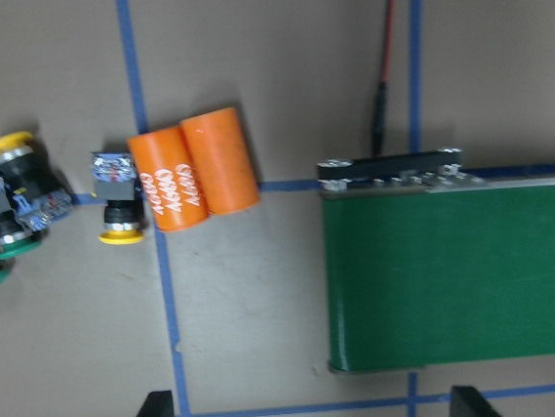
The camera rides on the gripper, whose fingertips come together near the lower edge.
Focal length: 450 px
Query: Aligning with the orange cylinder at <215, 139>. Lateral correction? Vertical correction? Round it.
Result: Pointing the fingers straight at the orange cylinder at <215, 139> calls for a shift of 6 centimetres left and 11 centimetres up.
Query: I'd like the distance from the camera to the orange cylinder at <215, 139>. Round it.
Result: The estimated depth of the orange cylinder at <215, 139> from the camera is 36 centimetres.
